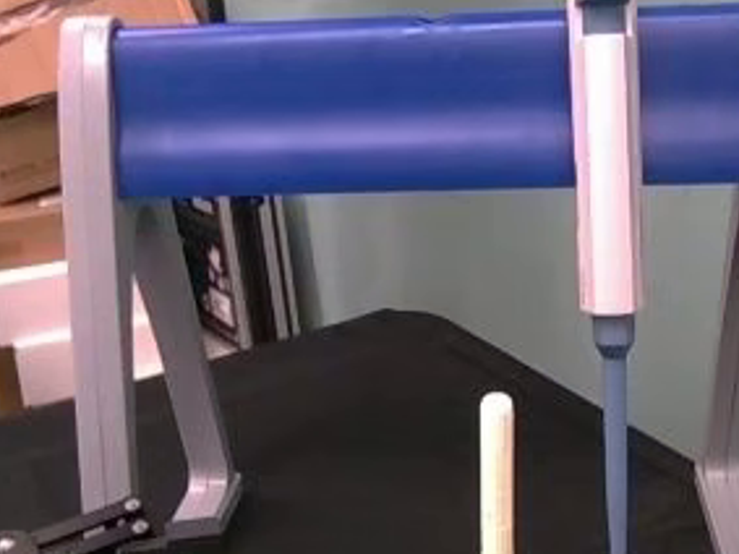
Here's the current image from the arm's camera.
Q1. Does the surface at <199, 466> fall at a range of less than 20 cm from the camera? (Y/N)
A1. N

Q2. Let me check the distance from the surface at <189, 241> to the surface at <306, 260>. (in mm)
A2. 206 mm

